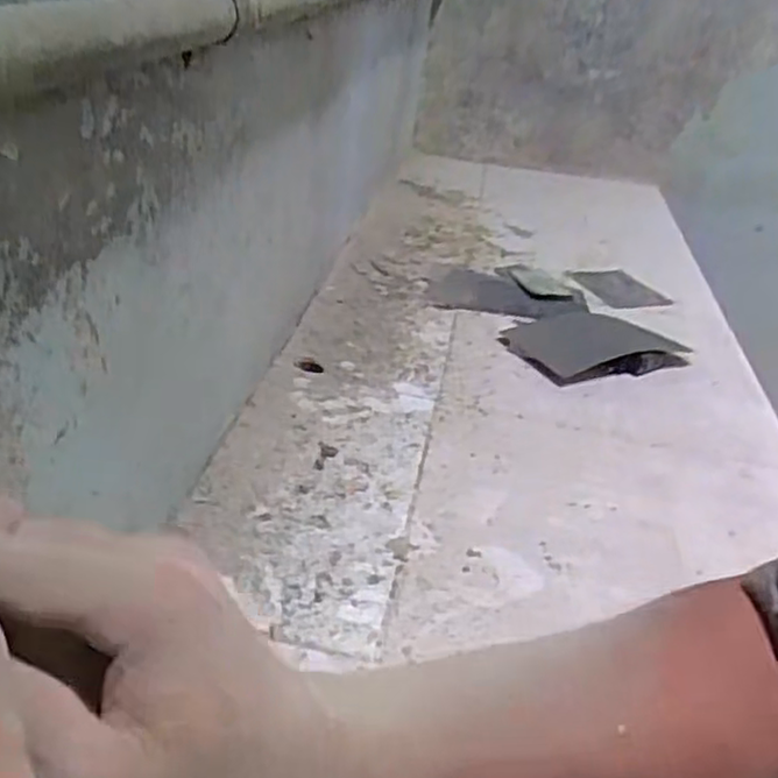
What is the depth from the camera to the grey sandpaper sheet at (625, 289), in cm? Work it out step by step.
Edges: (565, 274), (672, 303)
True span across the view ~ 18.2 cm
Apparent span = sqrt((672 - 565)**2 + (303 - 274)**2) = 111 px
Focal length ~ 780 px
Depth = focal length * true span / apparent span = 780 * 18.2 / 111 = 127.9 cm
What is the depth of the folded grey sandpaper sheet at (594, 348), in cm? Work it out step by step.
Edges: (501, 333), (690, 351)
True span across the view ~ 25.2 cm
Apparent span = sqrt((690 - 501)**2 + (351 - 333)**2) = 190 px
Depth = focal length * true span / apparent span = 780 * 25.2 / 190 = 103.5 cm
